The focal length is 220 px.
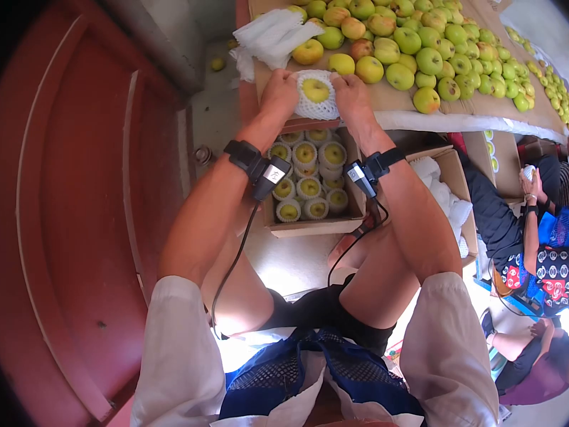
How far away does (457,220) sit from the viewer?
0.541 metres

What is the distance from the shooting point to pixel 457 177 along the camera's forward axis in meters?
0.555

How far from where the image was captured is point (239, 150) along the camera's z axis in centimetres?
28.3

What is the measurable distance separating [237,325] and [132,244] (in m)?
0.315

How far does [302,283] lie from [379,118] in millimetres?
638

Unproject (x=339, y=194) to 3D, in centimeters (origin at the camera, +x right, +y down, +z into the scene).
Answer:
(18.1, -6.3, 70.6)

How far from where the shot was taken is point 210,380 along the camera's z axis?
0.183 meters

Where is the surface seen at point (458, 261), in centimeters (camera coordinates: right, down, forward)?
(24.6, 6.7, 23.3)

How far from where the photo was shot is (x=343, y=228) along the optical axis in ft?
1.866

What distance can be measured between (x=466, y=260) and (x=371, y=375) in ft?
2.025

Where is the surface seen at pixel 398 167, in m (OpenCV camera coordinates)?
(0.162, -0.068, 0.279)

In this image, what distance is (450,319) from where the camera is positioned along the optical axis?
0.576ft

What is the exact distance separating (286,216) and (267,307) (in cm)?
33.4

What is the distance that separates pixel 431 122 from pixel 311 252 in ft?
1.973

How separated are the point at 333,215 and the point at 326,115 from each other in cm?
40.5

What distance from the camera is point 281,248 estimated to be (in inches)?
32.22

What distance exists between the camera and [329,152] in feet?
2.121

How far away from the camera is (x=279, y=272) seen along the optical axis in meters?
0.810
